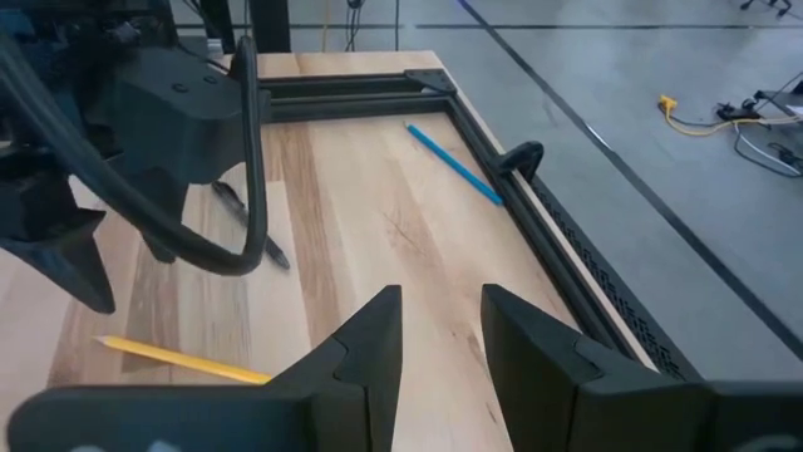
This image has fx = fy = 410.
Query: What's the spacing between the jaw tips and the blue pencil? A rough figure will do. Reply in plain English.
Result: Straight-line range from the fingertips to the blue pencil: 0.36 metres.
Query: Would a move to the left bring the gripper in line with the dark pen? True or false?
Result: true
Query: How far ahead of your fingertips is the dark pen, counting only the way the gripper faces? A rough figure will do. Reply in plain English.
Result: Along the gripper's pointing direction, the dark pen lies ahead of the fingertips by 0.29 metres.
